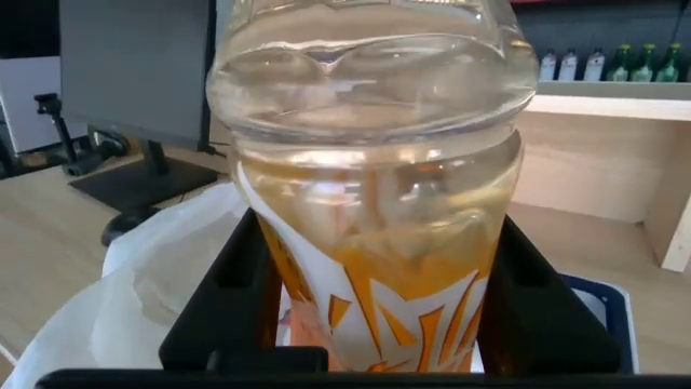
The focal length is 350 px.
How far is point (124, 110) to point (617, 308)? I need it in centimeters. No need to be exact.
68
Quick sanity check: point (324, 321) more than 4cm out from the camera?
yes
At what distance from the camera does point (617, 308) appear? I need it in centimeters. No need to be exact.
24
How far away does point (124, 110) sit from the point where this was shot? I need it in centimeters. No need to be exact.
58
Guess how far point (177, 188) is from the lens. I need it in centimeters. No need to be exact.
62
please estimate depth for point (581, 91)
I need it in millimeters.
397
